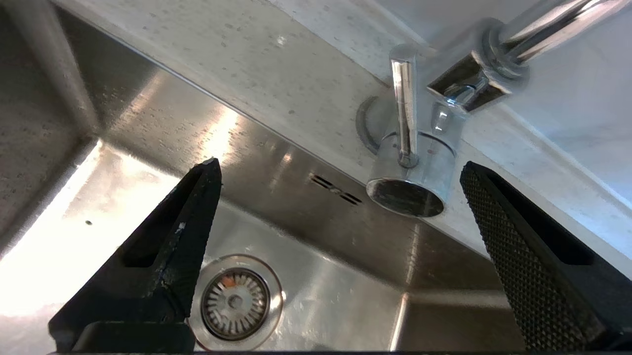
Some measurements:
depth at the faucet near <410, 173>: 6.8in
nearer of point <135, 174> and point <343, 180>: point <343, 180>
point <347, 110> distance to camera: 10.1in
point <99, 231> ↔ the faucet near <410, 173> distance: 13.9in
